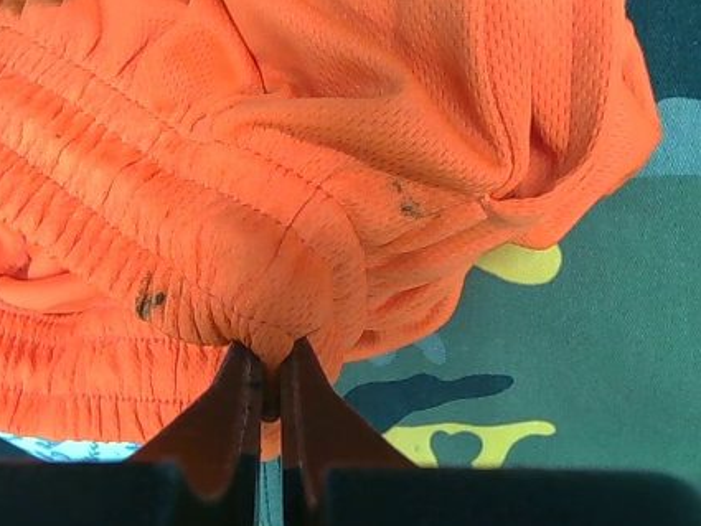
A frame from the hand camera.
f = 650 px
How far are the surface at (588, 48) and the surface at (282, 2) from each other? A rough figure will do.
6 cm
The surface at (399, 439) closer than 40 cm to the lens?
Options: No | Yes
Yes
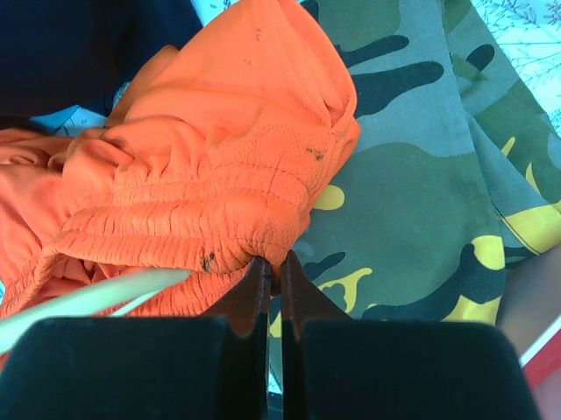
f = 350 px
How far are the surface at (316, 156) and the surface at (32, 232) from each other?
Options: 21 cm | 4 cm | 45 cm | 10 cm
21 cm
The surface at (88, 39) closer than 10 cm to the lens?
Options: Yes | No
No
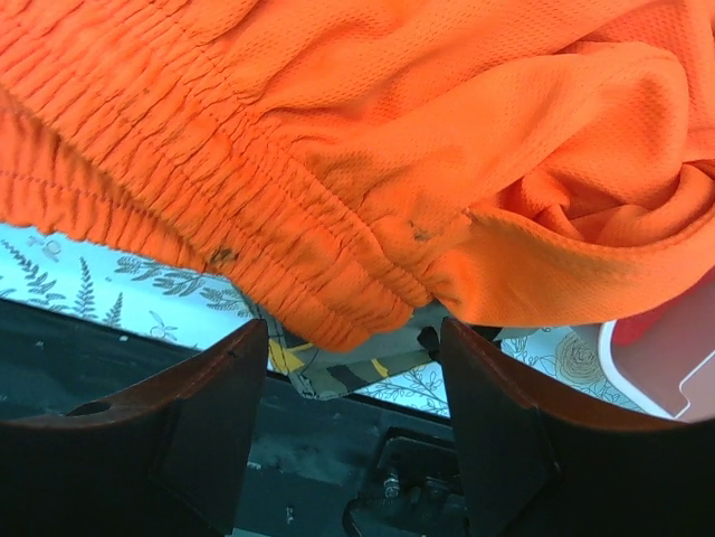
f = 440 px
How far are the surface at (505, 508) and the surface at (547, 204) from each other?
Options: 5 cm | 10 cm
10 cm
The surface at (547, 204) closer than 6.8 cm to the lens?
Options: Yes | No
No
